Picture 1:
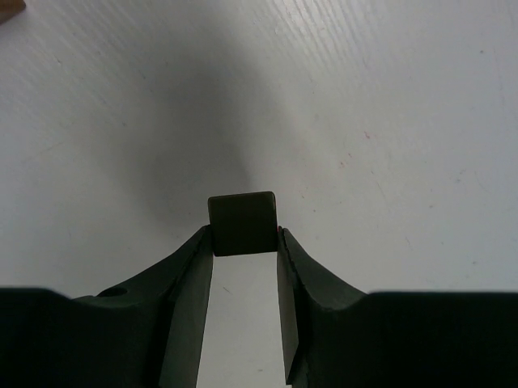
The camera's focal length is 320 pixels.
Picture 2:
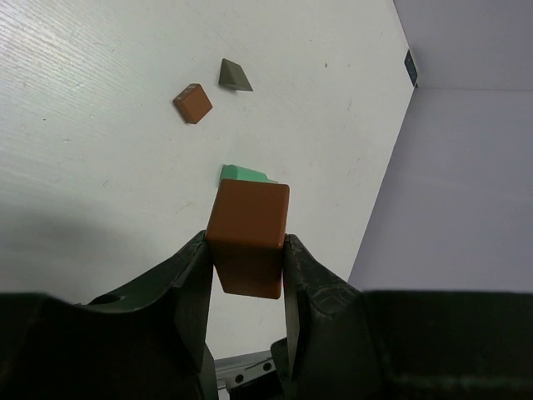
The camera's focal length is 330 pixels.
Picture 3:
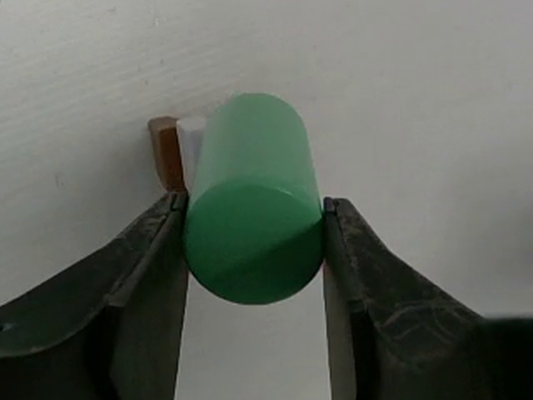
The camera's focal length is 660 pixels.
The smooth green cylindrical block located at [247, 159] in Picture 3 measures 3 centimeters across.
